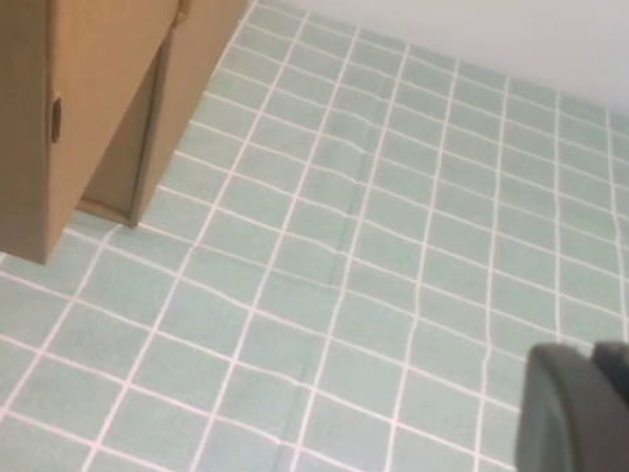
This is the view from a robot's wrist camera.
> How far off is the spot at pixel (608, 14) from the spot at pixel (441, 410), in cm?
43.1cm
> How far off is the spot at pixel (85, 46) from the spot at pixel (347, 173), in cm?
37.3cm
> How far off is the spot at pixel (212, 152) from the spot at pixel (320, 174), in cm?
8.0cm
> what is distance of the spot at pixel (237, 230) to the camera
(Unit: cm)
54.1cm
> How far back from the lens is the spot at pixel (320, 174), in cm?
61.1cm
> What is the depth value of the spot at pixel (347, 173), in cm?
62.2cm
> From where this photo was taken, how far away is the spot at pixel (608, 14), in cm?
74.7cm
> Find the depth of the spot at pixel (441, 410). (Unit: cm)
48.4cm
